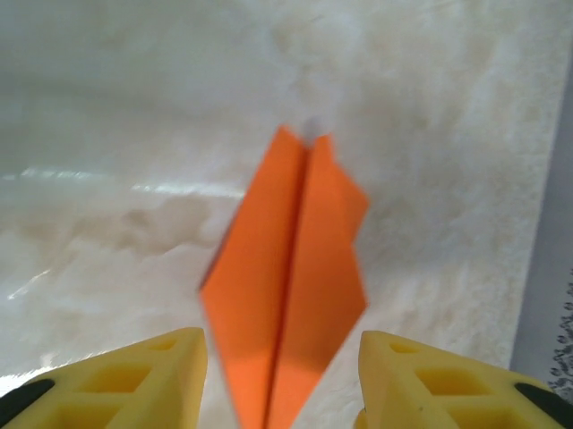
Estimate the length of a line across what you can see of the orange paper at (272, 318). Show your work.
Physical size ≈ 15.3 cm
Edge pixels: (233, 401), (343, 172)
Size in pixels = √((343 - 233)² + (401 - 172)²) = 254 px
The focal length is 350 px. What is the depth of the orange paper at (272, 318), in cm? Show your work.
Distance = focal length · physical size / size in pixels = 350 · 15.3 / 254 = 21.1 cm
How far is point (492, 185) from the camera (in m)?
0.399
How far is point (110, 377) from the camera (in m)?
0.071
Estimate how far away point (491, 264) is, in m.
0.436
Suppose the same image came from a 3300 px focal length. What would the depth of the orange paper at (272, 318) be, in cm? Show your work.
Distance = focal length · physical size / size in pixels = 3300 · 15.3 / 254 = 198.8 cm
